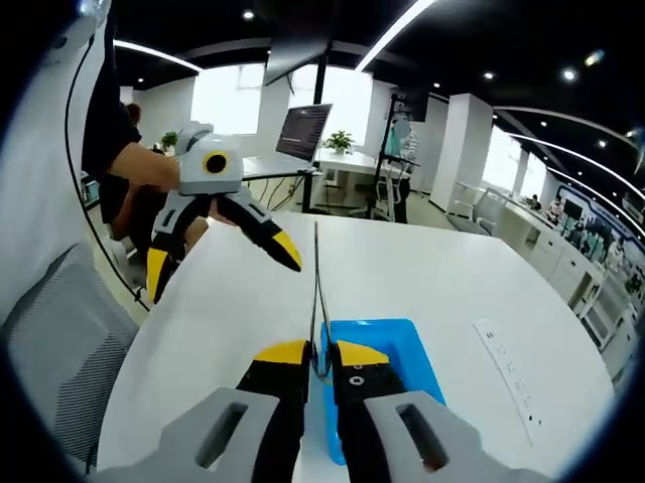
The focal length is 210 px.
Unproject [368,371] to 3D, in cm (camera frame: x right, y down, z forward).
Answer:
(1.9, 5.3, 7.6)

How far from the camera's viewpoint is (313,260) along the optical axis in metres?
0.440

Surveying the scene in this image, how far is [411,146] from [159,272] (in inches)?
77.25

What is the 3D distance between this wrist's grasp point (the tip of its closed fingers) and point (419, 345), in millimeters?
154

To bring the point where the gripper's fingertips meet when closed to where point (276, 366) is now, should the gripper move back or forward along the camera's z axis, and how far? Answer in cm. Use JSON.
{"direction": "back", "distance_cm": 4.8}

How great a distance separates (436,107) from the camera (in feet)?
11.215

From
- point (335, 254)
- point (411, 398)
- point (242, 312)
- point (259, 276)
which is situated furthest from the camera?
point (335, 254)

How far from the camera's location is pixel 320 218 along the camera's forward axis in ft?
2.079

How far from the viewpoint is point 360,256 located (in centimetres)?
47.8

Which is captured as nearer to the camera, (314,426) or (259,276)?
(314,426)

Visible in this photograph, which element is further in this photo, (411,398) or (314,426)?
(314,426)

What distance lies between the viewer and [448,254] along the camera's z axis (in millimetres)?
548

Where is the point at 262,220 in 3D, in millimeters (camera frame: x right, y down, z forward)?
(-70, -28, 236)

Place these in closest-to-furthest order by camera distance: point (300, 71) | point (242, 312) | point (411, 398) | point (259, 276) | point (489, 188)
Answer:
point (411, 398) < point (242, 312) < point (259, 276) < point (489, 188) < point (300, 71)

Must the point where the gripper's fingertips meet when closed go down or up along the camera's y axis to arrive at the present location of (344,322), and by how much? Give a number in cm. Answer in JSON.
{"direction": "down", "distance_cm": 2.9}

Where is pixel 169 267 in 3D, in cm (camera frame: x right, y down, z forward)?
(-14.3, 2.0, 15.9)

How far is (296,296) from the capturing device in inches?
13.45

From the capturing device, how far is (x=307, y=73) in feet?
10.629

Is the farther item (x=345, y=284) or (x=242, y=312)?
(x=345, y=284)

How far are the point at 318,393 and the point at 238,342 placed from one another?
0.123 m

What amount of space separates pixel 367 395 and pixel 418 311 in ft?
1.055

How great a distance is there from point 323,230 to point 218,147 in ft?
1.320

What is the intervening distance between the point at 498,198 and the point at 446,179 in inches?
70.62

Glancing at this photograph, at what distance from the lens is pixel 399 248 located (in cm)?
53.9

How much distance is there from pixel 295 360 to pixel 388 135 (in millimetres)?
1884

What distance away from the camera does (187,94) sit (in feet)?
10.018

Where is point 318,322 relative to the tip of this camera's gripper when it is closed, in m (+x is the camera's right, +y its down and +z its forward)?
(-0.011, 0.052, 0.175)
